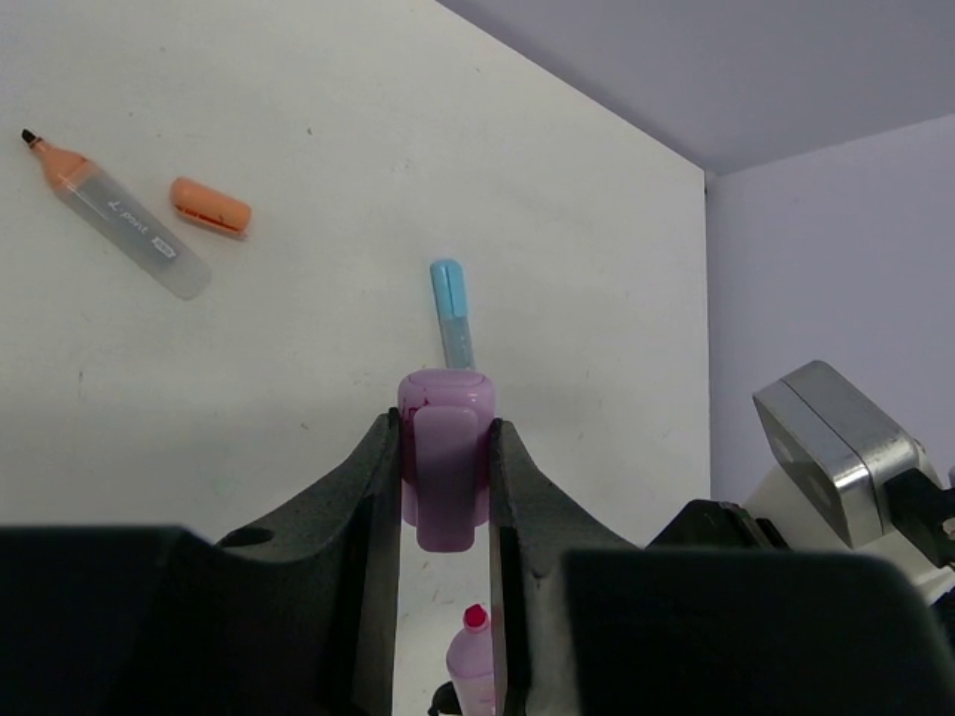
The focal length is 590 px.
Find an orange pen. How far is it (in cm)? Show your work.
Pixel: (87, 190)
Edges: (97, 228), (127, 193)
Size in the image = √((127 - 97)² + (228 - 193)²) = 46 px
Physical size ≈ 2.3 cm
Distance from the camera = focal length · physical size / size in the image = 590 · 2.3 / 46 = 29.5 cm
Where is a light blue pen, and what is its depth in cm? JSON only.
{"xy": [445, 272], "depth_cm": 44.9}
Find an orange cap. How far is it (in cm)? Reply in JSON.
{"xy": [197, 202], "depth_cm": 31.7}
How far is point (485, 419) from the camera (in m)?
0.14
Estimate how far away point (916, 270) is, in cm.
68.5
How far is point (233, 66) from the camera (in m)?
0.35
